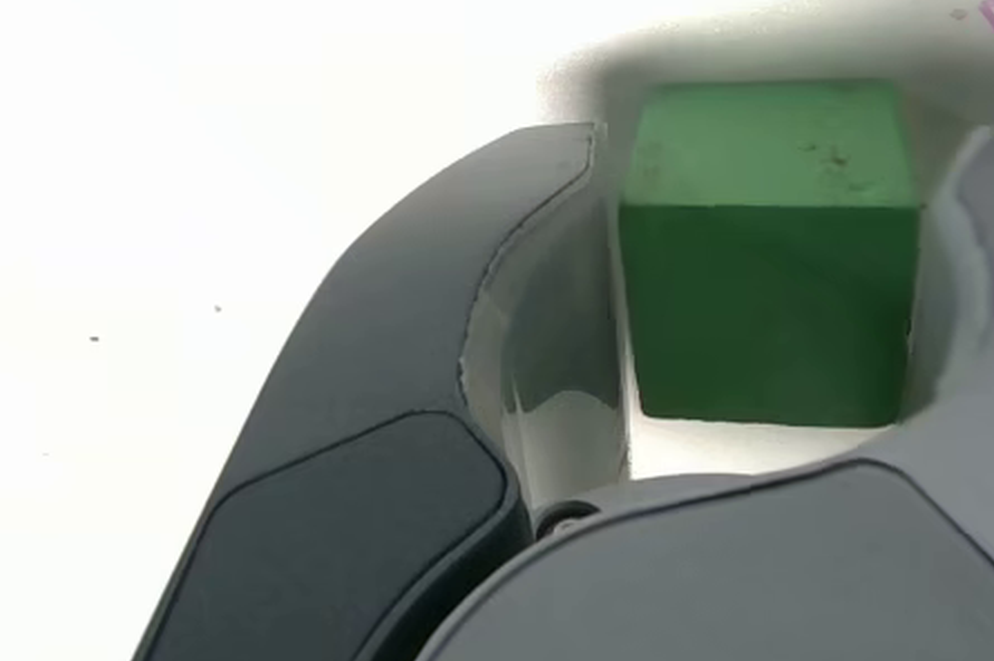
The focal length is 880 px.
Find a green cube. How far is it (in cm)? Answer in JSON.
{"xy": [769, 224], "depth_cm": 11.3}
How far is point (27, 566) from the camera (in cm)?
28.0
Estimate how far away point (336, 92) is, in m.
0.162
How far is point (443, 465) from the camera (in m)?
0.070
